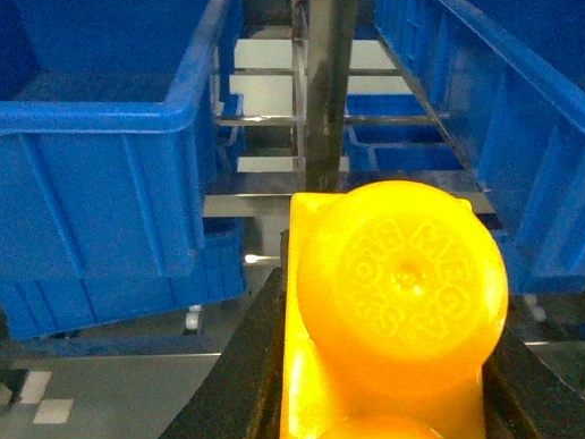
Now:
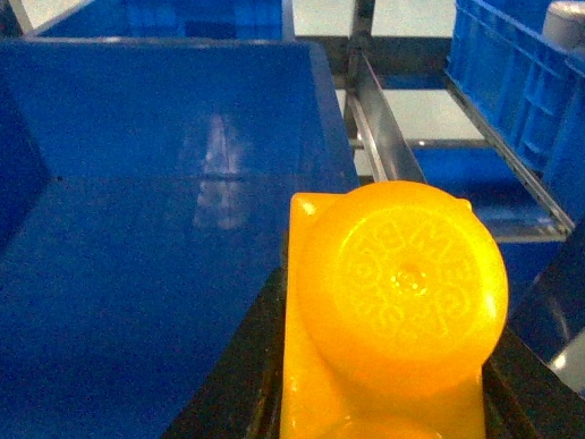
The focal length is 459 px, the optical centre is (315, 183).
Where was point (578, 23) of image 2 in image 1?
out of view
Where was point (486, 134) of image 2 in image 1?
[394, 64]
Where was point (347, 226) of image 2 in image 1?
moved
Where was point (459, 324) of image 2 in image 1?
on the gripper
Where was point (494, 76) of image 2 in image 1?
[395, 14]
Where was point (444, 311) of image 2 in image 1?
on the gripper
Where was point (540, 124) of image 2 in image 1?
[413, 38]
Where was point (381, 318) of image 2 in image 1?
moved
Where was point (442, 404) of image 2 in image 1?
on the gripper
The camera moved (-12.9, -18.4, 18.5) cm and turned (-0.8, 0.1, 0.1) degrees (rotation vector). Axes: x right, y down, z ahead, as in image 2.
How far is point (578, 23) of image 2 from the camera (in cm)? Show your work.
Same point in image 1: out of view, so can't triangulate
Depth ≈ 78.1 cm
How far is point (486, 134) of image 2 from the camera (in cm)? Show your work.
Same point in image 1: (394, 64)
Lens distortion: small
Without the rotation = (394, 64) rotated by (0.8, -0.1, -0.1) degrees = (393, 57)
Disparity in x = 393 - 486 = -93 px
Pixels from centre = 393 - 315 = 78 px
Depth = (focal length * move right - pixels from centre * move ahead) / disparity = (459 * (-12.9) - 78 * 18.5) / (-93) = (-5921.1 - 1443) / (-93) = -7364.1 / (-93) = 79.2 cm
